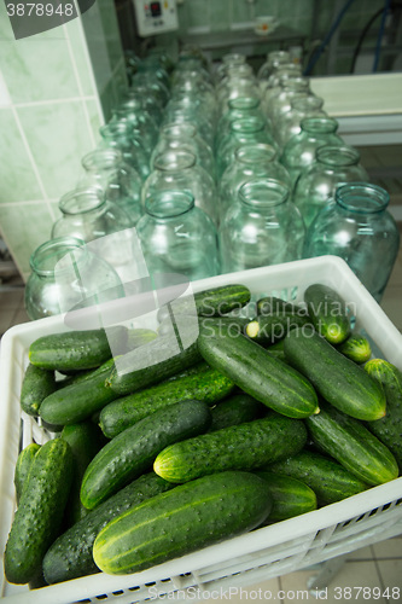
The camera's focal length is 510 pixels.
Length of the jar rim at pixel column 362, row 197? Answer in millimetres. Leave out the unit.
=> 82
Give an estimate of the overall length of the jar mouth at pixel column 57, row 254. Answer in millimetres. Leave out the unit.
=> 83
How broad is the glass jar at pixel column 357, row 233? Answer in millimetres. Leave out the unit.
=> 145
